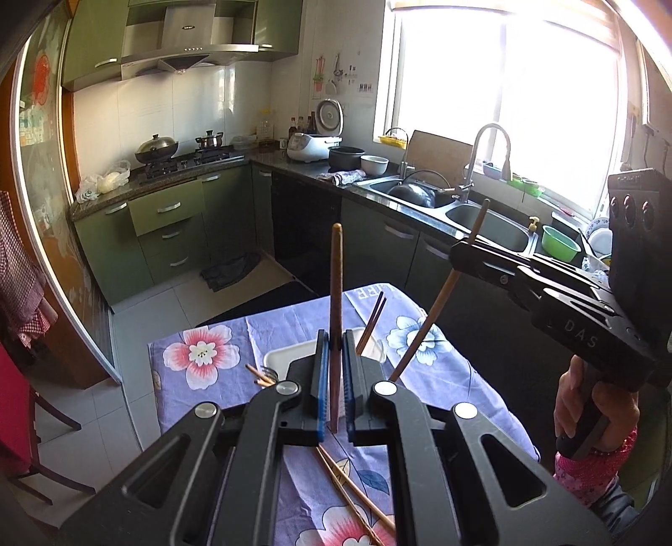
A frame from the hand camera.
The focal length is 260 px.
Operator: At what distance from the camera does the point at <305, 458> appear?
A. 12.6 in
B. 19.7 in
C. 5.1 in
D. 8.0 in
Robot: A.
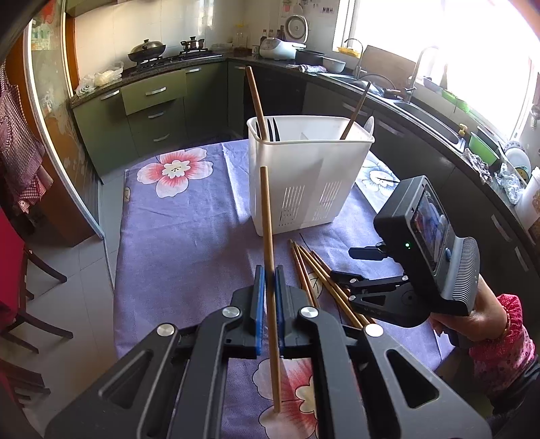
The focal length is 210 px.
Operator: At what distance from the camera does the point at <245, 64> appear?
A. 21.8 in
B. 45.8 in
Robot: B.
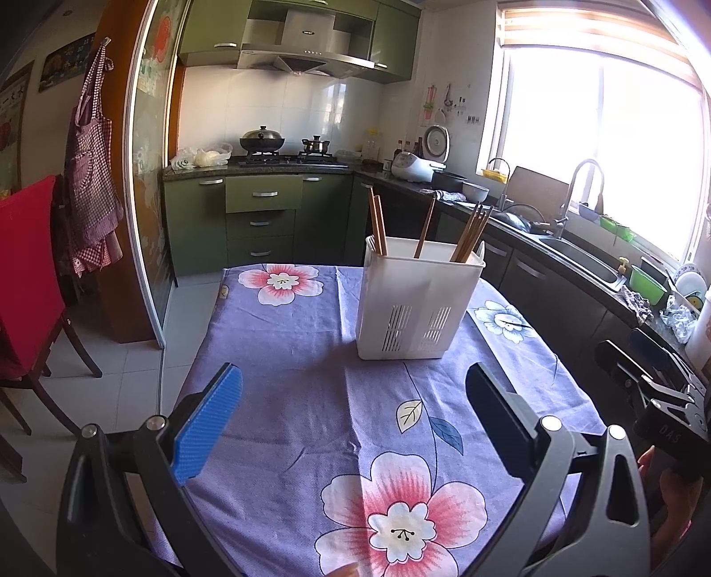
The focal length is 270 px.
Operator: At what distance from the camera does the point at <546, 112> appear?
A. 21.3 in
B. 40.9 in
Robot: B.
